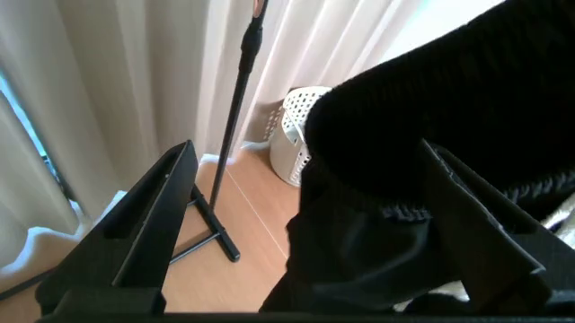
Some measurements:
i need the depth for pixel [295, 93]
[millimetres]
Roughly 1268 millimetres.
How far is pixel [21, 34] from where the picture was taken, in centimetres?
It's about 48.1 centimetres away.
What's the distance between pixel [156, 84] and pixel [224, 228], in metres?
It's about 0.573 metres.
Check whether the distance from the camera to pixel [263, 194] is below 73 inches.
yes
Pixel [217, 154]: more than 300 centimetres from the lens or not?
no
